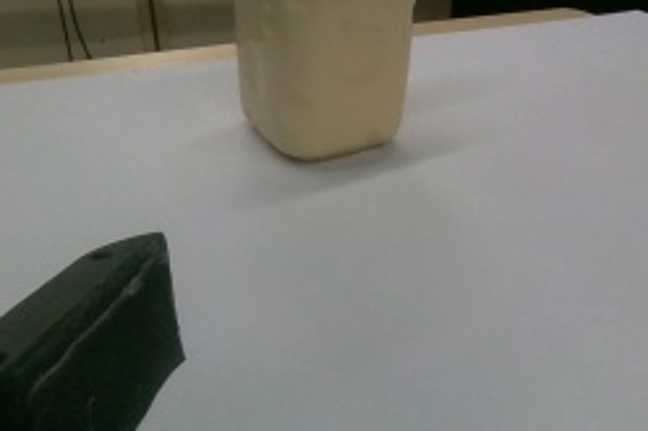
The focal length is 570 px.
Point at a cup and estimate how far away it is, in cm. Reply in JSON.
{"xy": [325, 43], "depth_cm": 28.1}
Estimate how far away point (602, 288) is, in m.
0.252
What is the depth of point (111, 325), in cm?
7.4
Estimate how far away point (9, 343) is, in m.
0.062
